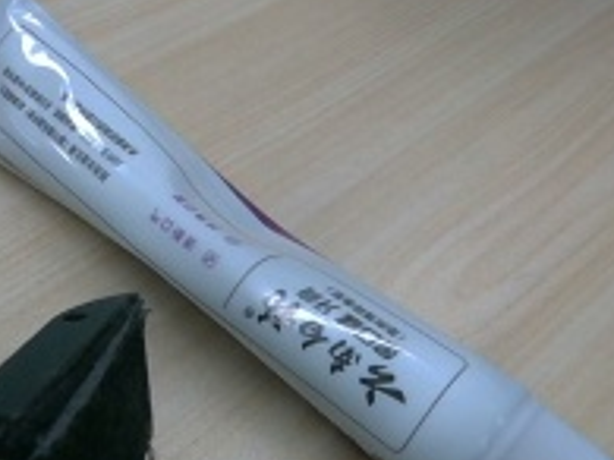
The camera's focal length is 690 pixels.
How far apart are the surface at (61, 392) and the tube at pixel (262, 281) in real space, point to point? Roughly is fine.
6 centimeters

At what distance from the camera does the tube at pixel (262, 281) appear? Roughly is fine.
13 centimeters

For this image, determine the depth of the surface at (45, 64). Roughly is fine.
18 centimeters

depth of the surface at (221, 225)
Roughly is fine.
14 centimeters

Let me know the depth of the surface at (543, 373). Roughly is fine.
15 centimeters

Estimate the distance from the camera to the surface at (215, 48). Roughly is fine.
23 centimeters

